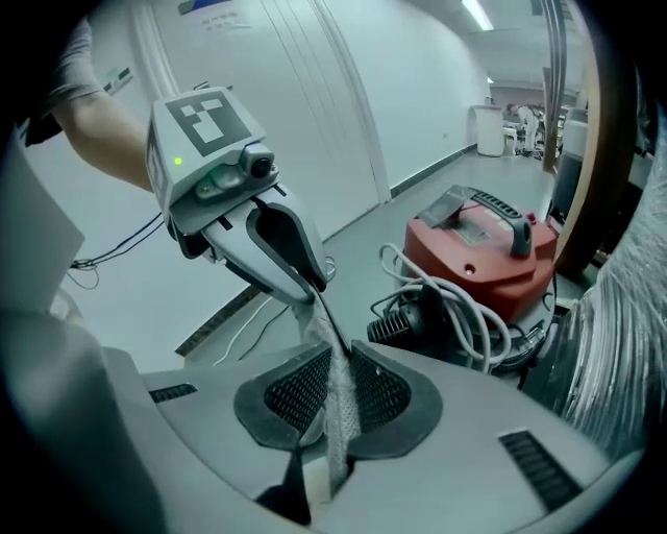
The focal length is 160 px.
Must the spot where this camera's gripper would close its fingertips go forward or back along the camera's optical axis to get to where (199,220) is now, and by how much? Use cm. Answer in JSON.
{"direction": "back", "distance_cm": 2.5}

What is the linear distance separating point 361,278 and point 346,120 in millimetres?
953

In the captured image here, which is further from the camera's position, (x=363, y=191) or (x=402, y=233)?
(x=363, y=191)

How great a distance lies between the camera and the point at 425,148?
47.62 inches

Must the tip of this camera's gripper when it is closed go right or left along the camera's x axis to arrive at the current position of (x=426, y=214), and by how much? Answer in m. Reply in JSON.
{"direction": "right", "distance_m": 0.138}

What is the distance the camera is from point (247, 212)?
107 millimetres

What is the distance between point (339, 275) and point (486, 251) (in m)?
0.691

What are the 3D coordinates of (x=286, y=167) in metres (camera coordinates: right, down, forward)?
(-0.287, -0.523, 0.737)

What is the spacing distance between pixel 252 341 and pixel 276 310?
0.205 metres

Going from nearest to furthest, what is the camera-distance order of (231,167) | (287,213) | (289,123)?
(231,167) → (287,213) → (289,123)

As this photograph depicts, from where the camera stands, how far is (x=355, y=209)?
1.104 m

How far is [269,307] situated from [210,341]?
522 millimetres

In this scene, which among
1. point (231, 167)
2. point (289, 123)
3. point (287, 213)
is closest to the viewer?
point (231, 167)

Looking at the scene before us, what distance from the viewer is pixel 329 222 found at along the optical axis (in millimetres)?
1041

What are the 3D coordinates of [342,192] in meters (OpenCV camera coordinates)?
(0.016, -0.482, 0.986)

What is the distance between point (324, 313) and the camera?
122mm

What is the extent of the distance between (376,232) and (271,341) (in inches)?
33.54

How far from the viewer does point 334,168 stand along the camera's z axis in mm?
878

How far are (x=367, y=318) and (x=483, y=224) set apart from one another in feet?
1.694

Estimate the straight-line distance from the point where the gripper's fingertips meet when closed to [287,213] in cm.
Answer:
11.0

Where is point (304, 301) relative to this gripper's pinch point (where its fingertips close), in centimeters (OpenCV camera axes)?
(-2.1, -2.3, 1.7)

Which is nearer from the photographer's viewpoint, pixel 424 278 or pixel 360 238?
pixel 424 278

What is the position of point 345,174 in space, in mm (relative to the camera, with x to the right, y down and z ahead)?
(36, -587, 937)

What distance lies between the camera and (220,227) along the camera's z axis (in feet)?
0.299

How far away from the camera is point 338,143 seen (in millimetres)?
810

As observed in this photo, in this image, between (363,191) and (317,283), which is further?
(363,191)

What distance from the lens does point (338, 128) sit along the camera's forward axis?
76.3 cm
